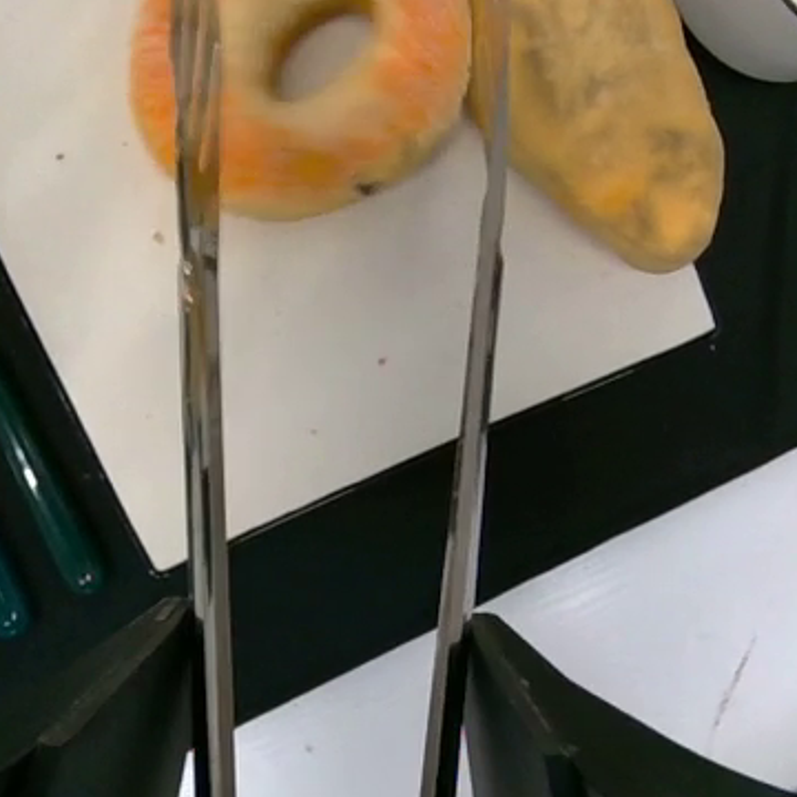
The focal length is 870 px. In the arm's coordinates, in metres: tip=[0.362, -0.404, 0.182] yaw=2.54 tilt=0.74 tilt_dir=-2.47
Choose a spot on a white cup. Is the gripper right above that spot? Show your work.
White cup: pixel (775, 32)
Spot straight below the gripper: (234, 499)
Offset right in the image ≈ 0.164 m
Offset up in the image ≈ 0.146 m
Image right, in the arm's axes = (cos(yaw), sin(yaw)) = (cos(2.54), sin(2.54)) = (-0.824, 0.566)
Image up, in the arm's axes = (-sin(yaw), cos(yaw)) = (-0.566, -0.824)
Move = offset right · image right + offset up · image up = 0.164 · (-0.824, 0.566) + 0.146 · (-0.566, -0.824) = (-0.218, -0.027) m
New position = tip + move = (0.362, -0.404) + (-0.218, -0.027) = (0.144, -0.431) m
Length of the move = √((-0.218)² + (-0.027)²) = 0.220 m
Lined up (within 0.02 m)? 0.220 ≥ 0.02, so no
